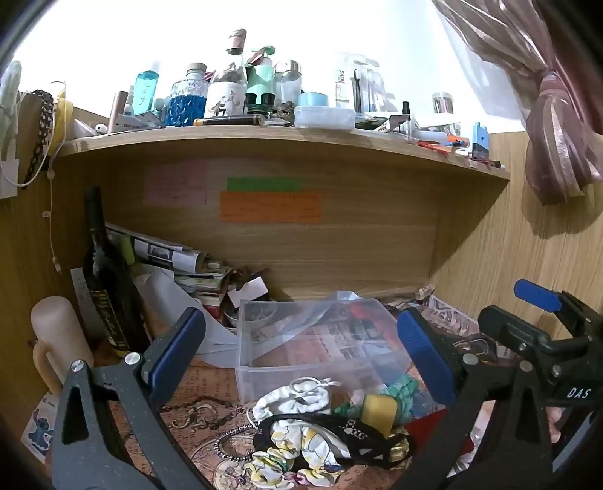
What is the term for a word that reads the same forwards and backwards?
Such a word is called a palindrome.
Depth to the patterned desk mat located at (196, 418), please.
~20.9 centimeters
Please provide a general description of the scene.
The photo shows a cluttered wooden nook with a shelf holding assorted bottles and small items. Below the shelf are a dark bottle, stacked papers, a clear plastic container and a pile of fabric accessories on a patterned surface. Black gripper parts with blue pads extend into the view from the lower part and right side of the frame.
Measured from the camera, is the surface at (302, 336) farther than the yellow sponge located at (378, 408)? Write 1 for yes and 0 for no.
1
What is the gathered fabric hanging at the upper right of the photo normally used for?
It appears to be a curtain, which is normally used to cover a window and block light or provide privacy.
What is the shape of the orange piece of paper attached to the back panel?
The orange piece of paper is rectangular.
